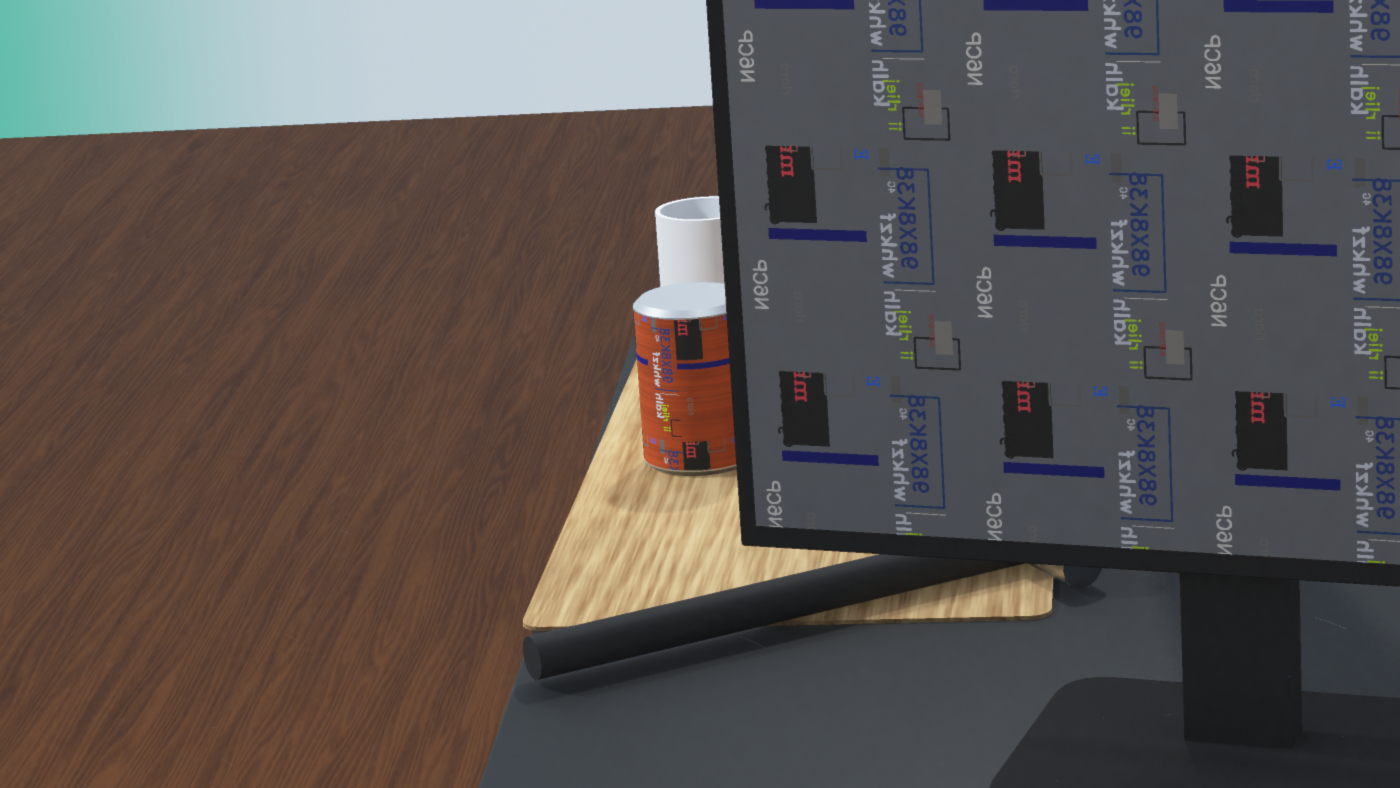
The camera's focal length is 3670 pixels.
The can @ (685, 379) has a depth from the camera of 2.3m.
The depth at the hammer @ (755, 608) is 2.1m.
The distance between the lens and the surface at (516, 645) is 4.3m.
The z-distance from the camera to the surface at (671, 295) is 2.3m.
The vector from the hammer @ (755, 608) to the can @ (685, 379) has a length of 0.3m.
